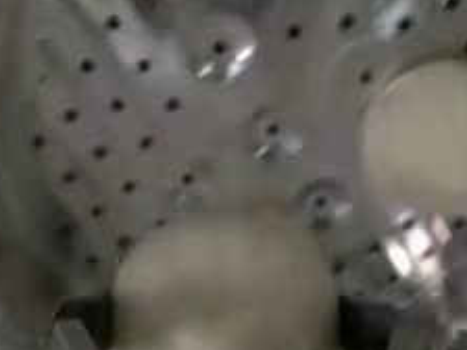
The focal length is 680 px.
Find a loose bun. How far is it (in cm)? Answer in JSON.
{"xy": [443, 134], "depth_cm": 31.2}
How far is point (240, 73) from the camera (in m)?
0.333
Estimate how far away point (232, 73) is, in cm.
33.3
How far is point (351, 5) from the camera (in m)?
0.317
